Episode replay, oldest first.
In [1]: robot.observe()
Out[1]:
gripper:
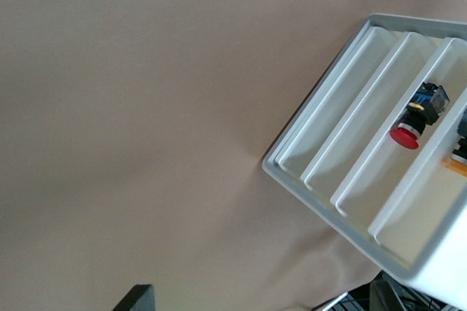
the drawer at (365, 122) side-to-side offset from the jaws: right by 111 mm
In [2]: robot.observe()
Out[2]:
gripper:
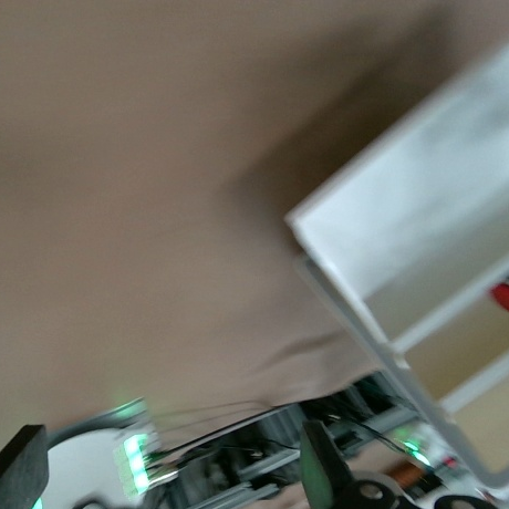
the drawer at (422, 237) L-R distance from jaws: right by 229 mm
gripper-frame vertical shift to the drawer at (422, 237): up by 72 mm
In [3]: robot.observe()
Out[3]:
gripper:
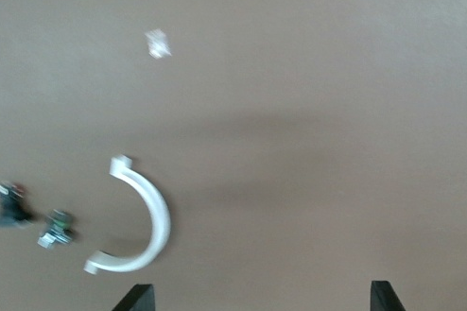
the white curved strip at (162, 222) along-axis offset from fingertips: 358 mm
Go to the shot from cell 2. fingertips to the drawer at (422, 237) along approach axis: 271 mm
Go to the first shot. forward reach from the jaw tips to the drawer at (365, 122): 319 mm
